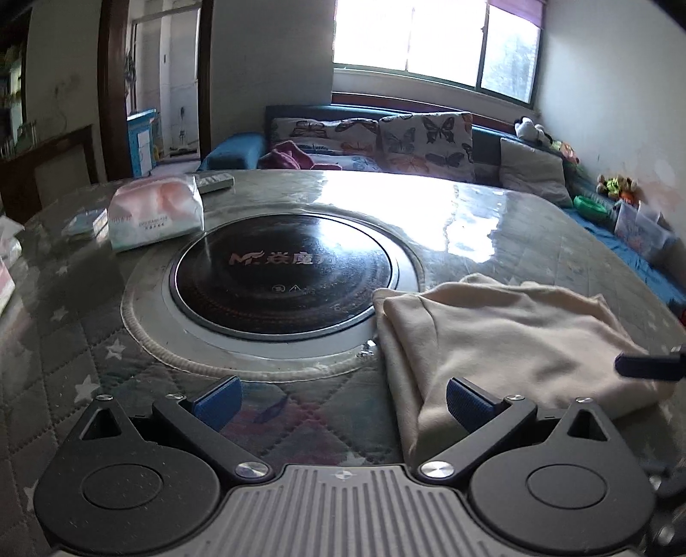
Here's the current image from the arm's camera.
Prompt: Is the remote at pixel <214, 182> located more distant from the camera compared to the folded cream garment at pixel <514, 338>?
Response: Yep

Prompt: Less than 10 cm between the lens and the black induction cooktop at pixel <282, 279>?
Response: Nope

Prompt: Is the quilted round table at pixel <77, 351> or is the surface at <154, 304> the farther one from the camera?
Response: The surface at <154, 304>

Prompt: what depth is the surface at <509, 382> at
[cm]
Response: 18.0 cm

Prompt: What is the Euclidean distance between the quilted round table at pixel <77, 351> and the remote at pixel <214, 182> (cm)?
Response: 36.6 cm

